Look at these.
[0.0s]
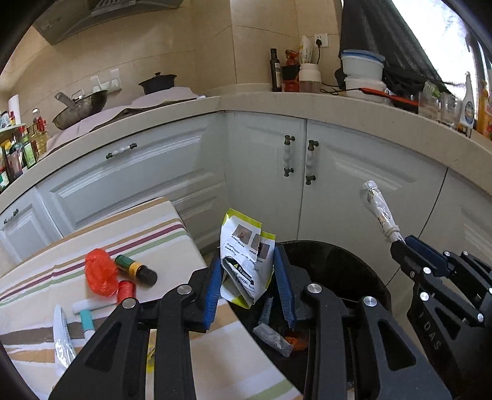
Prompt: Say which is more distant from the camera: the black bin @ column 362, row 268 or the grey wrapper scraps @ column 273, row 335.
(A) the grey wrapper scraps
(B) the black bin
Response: (A) the grey wrapper scraps

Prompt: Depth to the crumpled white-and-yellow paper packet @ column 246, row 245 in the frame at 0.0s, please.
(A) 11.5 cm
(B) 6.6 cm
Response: (A) 11.5 cm

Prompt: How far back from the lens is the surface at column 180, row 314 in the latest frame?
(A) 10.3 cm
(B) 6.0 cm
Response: (B) 6.0 cm

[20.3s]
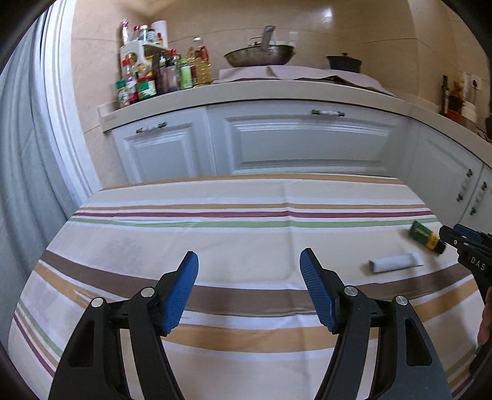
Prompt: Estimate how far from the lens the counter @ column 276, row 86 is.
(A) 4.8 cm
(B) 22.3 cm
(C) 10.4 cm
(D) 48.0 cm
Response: (D) 48.0 cm

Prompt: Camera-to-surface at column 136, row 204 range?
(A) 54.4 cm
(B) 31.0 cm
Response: (B) 31.0 cm

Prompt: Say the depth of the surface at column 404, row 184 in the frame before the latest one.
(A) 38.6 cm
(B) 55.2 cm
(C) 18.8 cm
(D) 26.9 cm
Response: (D) 26.9 cm

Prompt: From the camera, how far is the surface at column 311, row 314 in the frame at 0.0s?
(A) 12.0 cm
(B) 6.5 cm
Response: (B) 6.5 cm

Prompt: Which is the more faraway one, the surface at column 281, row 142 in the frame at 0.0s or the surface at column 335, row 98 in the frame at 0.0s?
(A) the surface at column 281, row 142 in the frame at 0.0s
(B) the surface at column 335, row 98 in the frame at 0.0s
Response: (A) the surface at column 281, row 142 in the frame at 0.0s

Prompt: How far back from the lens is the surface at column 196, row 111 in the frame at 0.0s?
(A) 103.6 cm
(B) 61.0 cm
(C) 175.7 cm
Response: (B) 61.0 cm

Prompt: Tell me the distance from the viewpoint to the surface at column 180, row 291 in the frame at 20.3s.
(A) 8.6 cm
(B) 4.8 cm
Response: (A) 8.6 cm

